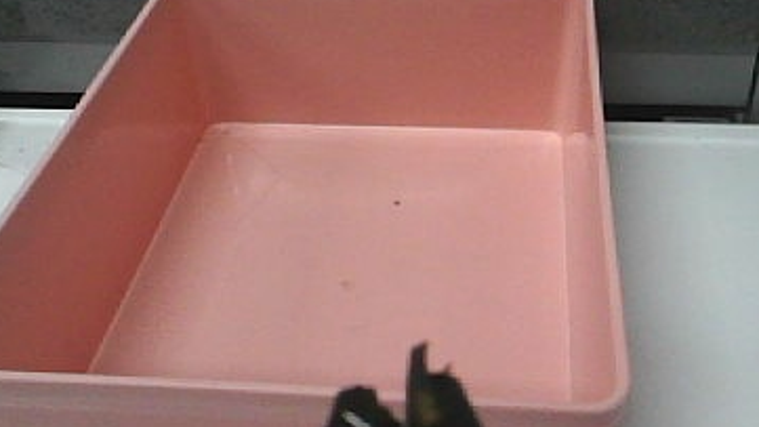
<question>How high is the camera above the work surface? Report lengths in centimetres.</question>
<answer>35.8</answer>
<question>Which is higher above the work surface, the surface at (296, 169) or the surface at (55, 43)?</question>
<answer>surface at (55, 43)</answer>
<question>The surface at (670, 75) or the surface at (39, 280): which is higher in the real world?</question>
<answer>surface at (39, 280)</answer>
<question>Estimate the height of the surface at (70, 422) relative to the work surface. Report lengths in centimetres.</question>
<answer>8.4</answer>
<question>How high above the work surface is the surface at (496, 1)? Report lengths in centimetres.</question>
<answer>8.8</answer>
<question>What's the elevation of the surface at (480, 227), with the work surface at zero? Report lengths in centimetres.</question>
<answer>0.0</answer>
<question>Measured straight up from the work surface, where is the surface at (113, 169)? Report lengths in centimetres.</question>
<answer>6.4</answer>
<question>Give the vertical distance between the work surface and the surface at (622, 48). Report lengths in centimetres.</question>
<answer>4.5</answer>
